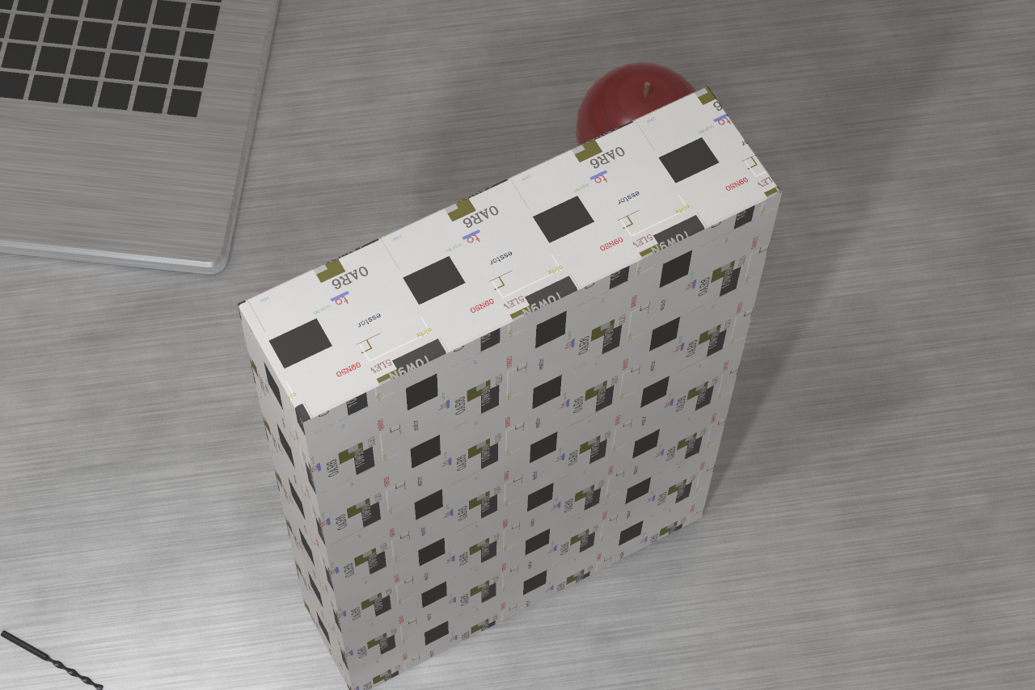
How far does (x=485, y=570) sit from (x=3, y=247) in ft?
1.098

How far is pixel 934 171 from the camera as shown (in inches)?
44.86

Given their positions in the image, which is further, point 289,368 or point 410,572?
point 410,572

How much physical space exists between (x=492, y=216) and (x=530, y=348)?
5.0 cm

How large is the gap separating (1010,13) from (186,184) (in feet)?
1.544

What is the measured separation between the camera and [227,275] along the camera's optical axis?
110.5 centimetres

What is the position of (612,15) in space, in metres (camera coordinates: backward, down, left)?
(-1.183, -0.185, -0.053)

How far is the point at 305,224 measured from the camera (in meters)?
1.119

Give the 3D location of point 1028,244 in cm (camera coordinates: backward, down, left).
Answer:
(-112.0, -5.4, -27.2)

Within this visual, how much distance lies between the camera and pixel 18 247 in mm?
1099

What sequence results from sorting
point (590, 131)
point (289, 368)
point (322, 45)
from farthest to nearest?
point (322, 45) > point (590, 131) > point (289, 368)

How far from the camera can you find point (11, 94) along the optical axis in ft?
3.733

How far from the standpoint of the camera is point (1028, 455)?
106.5 cm

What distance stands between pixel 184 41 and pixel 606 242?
47.4cm

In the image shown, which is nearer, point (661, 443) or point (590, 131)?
point (661, 443)

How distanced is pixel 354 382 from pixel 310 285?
42 millimetres

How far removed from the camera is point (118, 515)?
41.06 inches

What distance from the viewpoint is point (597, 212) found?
0.759m

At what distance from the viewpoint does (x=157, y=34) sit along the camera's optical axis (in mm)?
1157

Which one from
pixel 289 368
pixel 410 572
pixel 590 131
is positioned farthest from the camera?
pixel 590 131

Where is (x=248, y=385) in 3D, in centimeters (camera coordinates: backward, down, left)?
(-107.6, 2.1, 13.7)

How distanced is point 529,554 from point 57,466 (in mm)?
257
